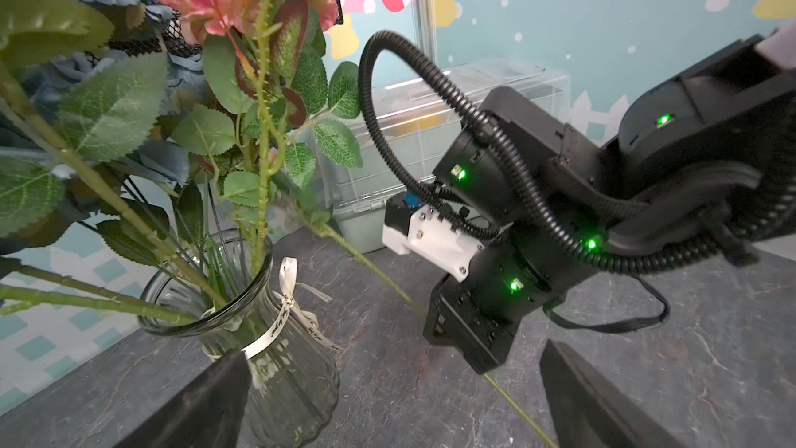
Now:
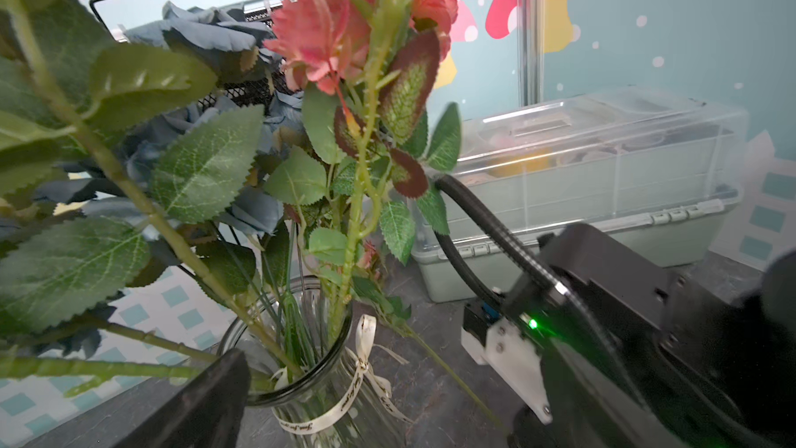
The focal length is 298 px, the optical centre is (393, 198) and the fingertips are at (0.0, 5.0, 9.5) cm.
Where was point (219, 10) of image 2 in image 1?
out of view
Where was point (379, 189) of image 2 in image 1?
[280, 128]
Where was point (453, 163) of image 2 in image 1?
[354, 112]
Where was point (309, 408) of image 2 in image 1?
[240, 338]
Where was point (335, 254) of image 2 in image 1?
[250, 196]
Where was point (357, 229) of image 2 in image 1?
[267, 167]
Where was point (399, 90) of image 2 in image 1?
[284, 39]
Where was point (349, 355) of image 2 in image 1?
[275, 296]
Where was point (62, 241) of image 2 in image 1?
out of view
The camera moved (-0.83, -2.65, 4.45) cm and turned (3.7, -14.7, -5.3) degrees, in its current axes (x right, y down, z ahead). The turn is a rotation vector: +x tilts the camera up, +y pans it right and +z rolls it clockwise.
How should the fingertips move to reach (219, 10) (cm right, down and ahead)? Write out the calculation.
Match in image 1: out of view, so can't triangulate
Estimated depth ≈ 19.7 cm
Right of the camera ≈ -11.6 cm
Down from the camera ≈ -11.7 cm
From the fingertips = (right, down, depth) - fingertips = (-11.6, -11.7, 19.7) - (0.0, 5.0, 9.5) = (-11.6, -16.7, 10.2) cm
Would closing now pinch that exact spot? no
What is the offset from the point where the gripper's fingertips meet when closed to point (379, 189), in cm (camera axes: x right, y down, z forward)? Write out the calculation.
Match in image 1: (280, 128)
Lens distortion: small, but non-square pixels can throw off triangulation
Estimated depth ≈ 14.6 cm
Right of the camera = (x - centre x) × depth / focal length = (379 - 393) × 14.6 / 298 = -0.7 cm
Down from the camera = (y - centre y) × depth / focal length = (189 - 198) × 14.6 / 298 = -0.4 cm
From the fingertips = (right, down, depth) - fingertips = (-0.7, -0.4, 14.6) - (0.0, 5.0, 9.5) = (-0.7, -5.4, 5.1) cm
Would closing now pinch that exact spot? no
